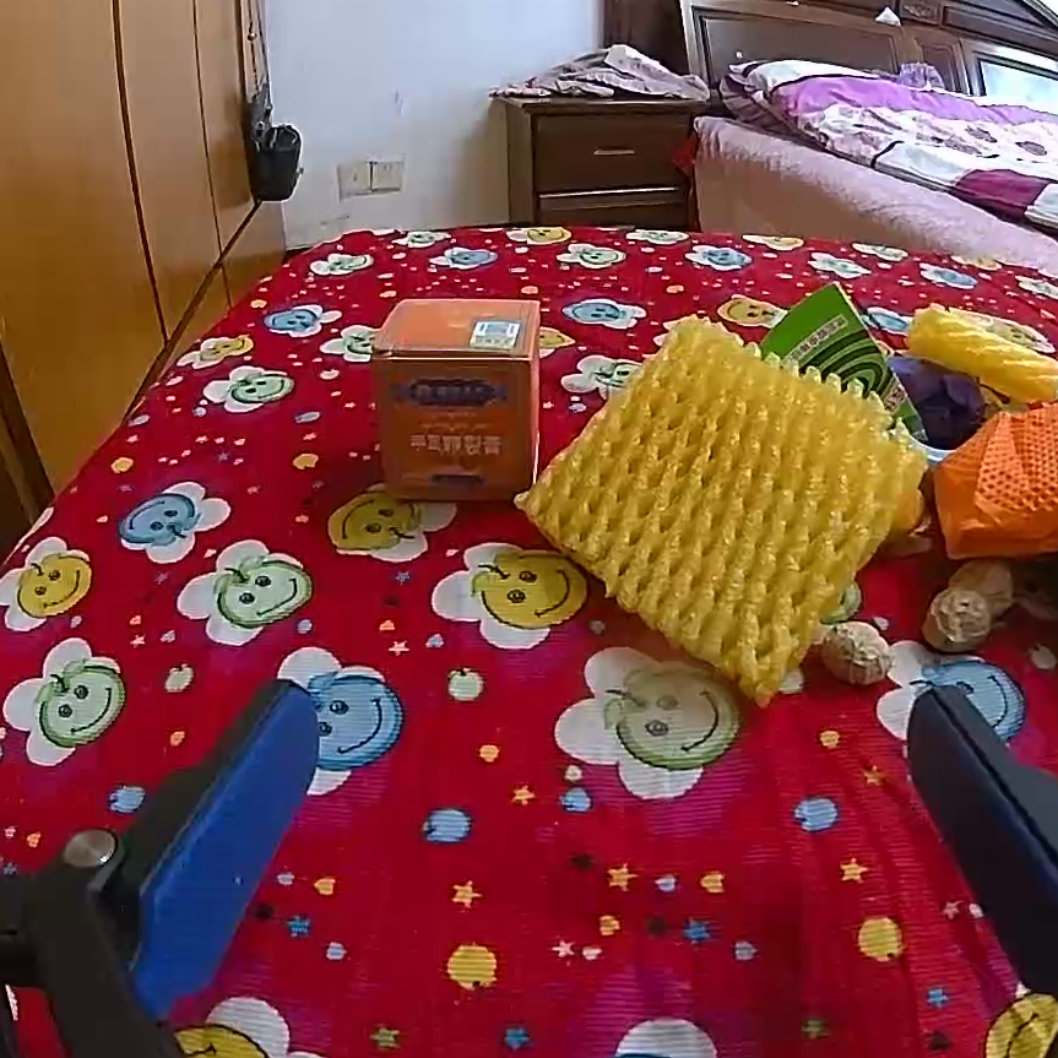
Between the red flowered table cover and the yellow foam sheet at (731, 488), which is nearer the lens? The red flowered table cover
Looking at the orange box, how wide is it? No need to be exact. Approx. 2 in
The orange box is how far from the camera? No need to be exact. Approx. 8 in
